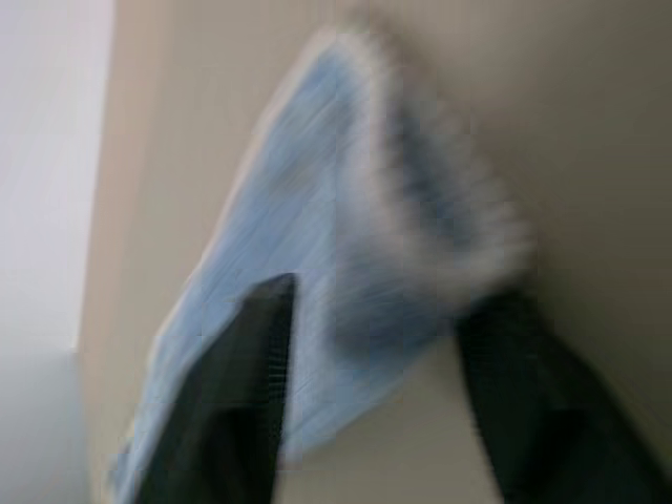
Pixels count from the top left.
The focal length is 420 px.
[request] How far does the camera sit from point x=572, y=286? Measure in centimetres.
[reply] 7 cm
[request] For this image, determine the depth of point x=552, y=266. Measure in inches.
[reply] 3 in
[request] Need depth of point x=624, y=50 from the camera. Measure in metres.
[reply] 0.07 m
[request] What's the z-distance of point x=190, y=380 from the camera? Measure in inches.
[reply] 3 in
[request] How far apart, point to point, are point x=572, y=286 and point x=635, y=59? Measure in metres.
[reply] 0.04 m
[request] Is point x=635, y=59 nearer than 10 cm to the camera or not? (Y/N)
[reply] Y
